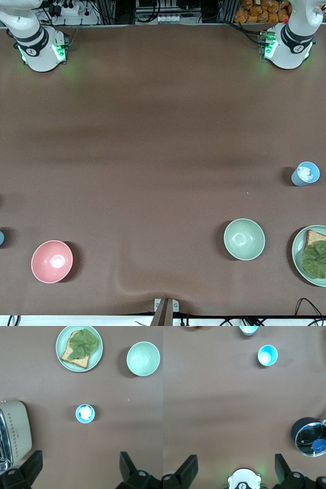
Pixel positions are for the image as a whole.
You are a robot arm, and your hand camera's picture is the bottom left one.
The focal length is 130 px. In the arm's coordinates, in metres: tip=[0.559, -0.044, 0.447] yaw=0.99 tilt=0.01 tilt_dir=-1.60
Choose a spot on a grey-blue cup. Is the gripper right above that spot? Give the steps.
Grey-blue cup: at (85, 413)
Going straight down, the gripper lands at: (88, 414)
Error right in the picture ≈ -0.012 m
Error up in the picture ≈ 0.004 m
Picture right, in the arm's axes = (cos(yaw), sin(yaw)) = (cos(0.99), sin(0.99)) = (0.549, 0.836)
Picture up, in the arm's axes = (-sin(yaw), cos(yaw)) = (-0.836, 0.549)
Move = error right × picture right + error up × picture up = -0.012 × (0.549, 0.836) + 0.004 × (-0.836, 0.549) = (-0.010, -0.008) m
New position = tip + move = (0.559, -0.044) + (-0.010, -0.008) = (0.549, -0.052) m
Distance to move = √((-0.010)² + (-0.008)²) = 0.013 m
Lined up (within 0.02 m)? 0.013 < 0.02, so yes
